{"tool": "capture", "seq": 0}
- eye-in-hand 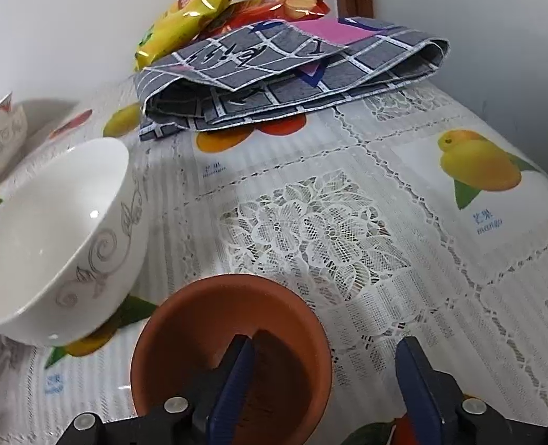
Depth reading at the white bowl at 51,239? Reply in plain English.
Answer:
The scene depth at the white bowl at 51,239 is 178 mm.
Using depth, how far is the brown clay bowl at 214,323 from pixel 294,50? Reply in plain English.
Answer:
Measured point to point, the brown clay bowl at 214,323 and pixel 294,50 are 255 mm apart.
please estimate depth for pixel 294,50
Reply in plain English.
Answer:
In camera coordinates, pixel 294,50 has a depth of 274 mm.
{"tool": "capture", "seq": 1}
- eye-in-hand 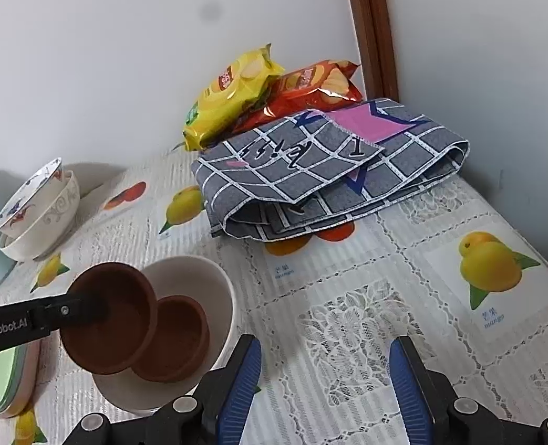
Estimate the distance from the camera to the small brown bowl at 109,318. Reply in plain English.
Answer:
The image puts the small brown bowl at 109,318 at a depth of 186 mm.
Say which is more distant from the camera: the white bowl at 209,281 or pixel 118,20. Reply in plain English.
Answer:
Seen from the camera, of the white bowl at 209,281 and pixel 118,20 the further one is pixel 118,20.
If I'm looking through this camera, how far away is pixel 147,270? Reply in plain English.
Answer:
Looking through the camera, pixel 147,270 is about 241 mm away.
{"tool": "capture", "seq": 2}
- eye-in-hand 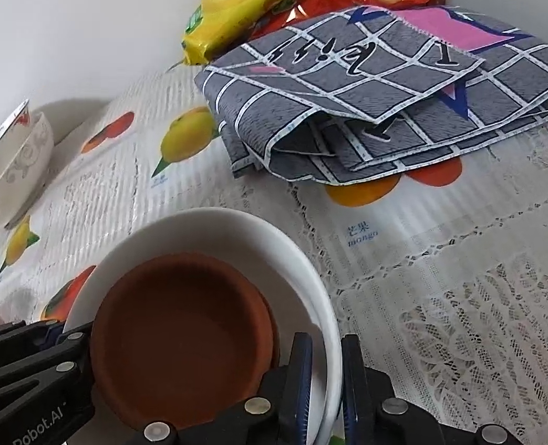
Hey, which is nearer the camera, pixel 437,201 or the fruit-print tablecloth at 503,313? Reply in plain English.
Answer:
Of pixel 437,201 and the fruit-print tablecloth at 503,313, the shallower in depth is the fruit-print tablecloth at 503,313.
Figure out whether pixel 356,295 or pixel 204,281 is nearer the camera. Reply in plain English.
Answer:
Between pixel 204,281 and pixel 356,295, the lens is nearest to pixel 204,281.
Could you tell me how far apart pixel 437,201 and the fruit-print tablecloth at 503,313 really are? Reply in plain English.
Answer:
Going straight from pixel 437,201 to the fruit-print tablecloth at 503,313 covers 70 mm.
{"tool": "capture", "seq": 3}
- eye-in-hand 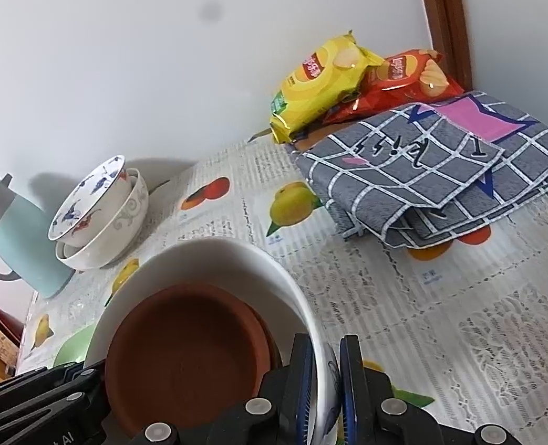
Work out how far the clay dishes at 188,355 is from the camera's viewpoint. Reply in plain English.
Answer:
Looking through the camera, the clay dishes at 188,355 are about 124 mm away.
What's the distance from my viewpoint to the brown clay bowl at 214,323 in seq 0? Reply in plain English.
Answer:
The brown clay bowl at 214,323 in seq 0 is at a depth of 119 mm.
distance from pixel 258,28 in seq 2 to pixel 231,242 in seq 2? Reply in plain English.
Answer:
The vector from pixel 258,28 in seq 2 to pixel 231,242 in seq 2 has a length of 302 mm.
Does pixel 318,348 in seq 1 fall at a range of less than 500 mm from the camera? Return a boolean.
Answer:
True
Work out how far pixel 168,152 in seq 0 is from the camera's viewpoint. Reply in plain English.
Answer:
From the look of it, pixel 168,152 in seq 0 is 245 mm from the camera.
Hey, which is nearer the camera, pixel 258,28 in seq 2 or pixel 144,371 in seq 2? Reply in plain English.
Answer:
Of pixel 144,371 in seq 2 and pixel 258,28 in seq 2, the one nearer the lens is pixel 144,371 in seq 2.
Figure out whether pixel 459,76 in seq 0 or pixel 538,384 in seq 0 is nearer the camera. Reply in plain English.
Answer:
Comparing pixel 538,384 in seq 0 with pixel 459,76 in seq 0, the nearer to the camera is pixel 538,384 in seq 0.
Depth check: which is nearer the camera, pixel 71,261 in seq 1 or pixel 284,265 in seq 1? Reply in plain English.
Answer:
Between pixel 284,265 in seq 1 and pixel 71,261 in seq 1, the nearer to the camera turns out to be pixel 284,265 in seq 1.
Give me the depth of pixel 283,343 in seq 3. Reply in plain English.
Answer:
From the lens, pixel 283,343 in seq 3 is about 117 mm away.
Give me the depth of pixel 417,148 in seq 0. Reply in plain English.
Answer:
From the look of it, pixel 417,148 in seq 0 is 183 mm from the camera.
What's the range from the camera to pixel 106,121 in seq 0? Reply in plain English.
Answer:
Relative to the camera, pixel 106,121 in seq 0 sits at a depth of 350 mm.
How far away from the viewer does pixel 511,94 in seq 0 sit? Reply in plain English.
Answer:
The estimated depth of pixel 511,94 in seq 0 from the camera is 271 mm.
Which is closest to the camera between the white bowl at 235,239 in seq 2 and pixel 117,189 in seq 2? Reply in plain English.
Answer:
Comparing how far the white bowl at 235,239 in seq 2 and pixel 117,189 in seq 2 are from the camera, the nearer is the white bowl at 235,239 in seq 2.
